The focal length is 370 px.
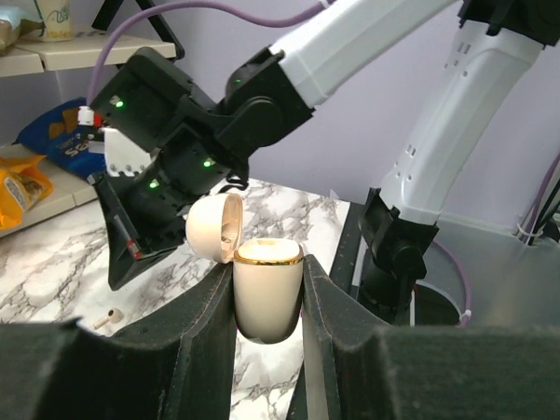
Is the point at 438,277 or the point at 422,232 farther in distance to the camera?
the point at 438,277

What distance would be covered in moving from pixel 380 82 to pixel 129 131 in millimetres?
490

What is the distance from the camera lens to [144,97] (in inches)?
11.46

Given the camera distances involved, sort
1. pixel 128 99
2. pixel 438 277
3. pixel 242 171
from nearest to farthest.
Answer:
pixel 128 99
pixel 242 171
pixel 438 277

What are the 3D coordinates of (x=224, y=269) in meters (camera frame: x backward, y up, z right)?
(-0.122, -0.020, -0.019)

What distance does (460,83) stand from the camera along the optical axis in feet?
1.065

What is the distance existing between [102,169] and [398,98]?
531mm

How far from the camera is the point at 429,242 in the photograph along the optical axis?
15.90 inches

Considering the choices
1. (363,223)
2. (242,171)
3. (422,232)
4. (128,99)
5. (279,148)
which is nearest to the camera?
(128,99)

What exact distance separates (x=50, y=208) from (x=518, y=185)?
78.7 centimetres

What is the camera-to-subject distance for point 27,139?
0.713m

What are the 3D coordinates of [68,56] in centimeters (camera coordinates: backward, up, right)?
(-50.5, 21.1, -29.0)

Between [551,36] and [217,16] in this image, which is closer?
[551,36]

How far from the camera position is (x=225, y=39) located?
2.287ft

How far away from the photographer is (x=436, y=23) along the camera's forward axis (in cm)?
58.2

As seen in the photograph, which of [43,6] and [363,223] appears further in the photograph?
[43,6]

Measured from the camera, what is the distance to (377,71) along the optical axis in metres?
0.644

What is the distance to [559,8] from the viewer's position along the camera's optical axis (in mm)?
276

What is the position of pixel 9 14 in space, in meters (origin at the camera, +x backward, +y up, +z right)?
(-0.445, 0.234, -0.324)

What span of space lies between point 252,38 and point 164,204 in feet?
1.515

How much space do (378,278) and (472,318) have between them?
15.3cm

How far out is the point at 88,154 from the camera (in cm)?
64.8

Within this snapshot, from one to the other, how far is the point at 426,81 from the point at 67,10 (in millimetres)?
605
